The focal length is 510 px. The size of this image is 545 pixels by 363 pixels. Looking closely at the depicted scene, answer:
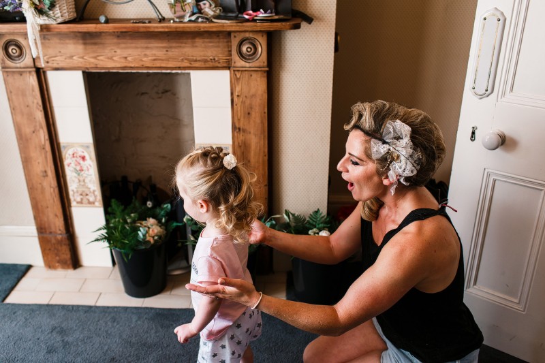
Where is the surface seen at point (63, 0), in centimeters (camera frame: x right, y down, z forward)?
(-89, -77, 219)

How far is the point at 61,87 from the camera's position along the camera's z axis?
2.45 m

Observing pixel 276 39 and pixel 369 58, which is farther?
pixel 369 58

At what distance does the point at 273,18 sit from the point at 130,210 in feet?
3.99

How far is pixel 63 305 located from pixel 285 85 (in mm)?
1526

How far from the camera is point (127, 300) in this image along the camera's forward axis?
101 inches

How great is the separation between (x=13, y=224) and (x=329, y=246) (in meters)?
1.83

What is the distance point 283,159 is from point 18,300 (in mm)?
1498

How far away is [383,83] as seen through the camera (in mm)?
2805

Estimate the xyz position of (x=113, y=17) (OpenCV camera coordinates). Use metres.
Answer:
(-0.72, -0.74, 2.33)

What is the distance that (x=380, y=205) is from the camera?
1.73 metres

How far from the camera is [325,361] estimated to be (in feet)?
6.04

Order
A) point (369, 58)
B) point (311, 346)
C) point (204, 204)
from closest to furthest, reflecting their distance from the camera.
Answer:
point (204, 204) < point (311, 346) < point (369, 58)

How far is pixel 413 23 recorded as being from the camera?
2.66 m

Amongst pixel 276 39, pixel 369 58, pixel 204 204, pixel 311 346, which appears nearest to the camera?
pixel 204 204

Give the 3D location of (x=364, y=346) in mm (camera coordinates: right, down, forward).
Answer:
(322, 580, 1805)

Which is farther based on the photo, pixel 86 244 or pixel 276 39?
pixel 86 244

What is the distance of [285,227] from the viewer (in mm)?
2607

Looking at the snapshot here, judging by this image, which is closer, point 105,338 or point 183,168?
point 183,168

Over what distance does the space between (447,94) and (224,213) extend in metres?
1.71

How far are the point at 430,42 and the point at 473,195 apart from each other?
1007 millimetres

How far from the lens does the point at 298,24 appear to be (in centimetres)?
215

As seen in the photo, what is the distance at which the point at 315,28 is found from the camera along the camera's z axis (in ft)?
7.50
